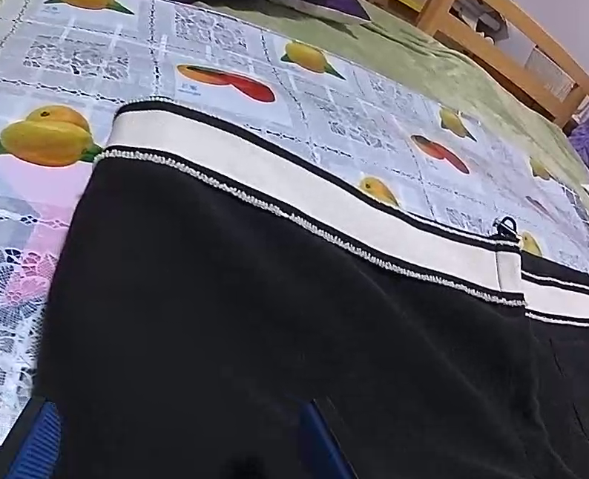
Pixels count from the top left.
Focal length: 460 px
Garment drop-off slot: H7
The white waistband at pixel (307, 191) is how far from the camera?
251 mm.
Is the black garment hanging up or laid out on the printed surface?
Laid out on the surface
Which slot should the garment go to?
The garment should go to slot H7.
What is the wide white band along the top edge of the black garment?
Waistband
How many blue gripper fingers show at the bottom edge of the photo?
Two
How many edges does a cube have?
Twelve edges
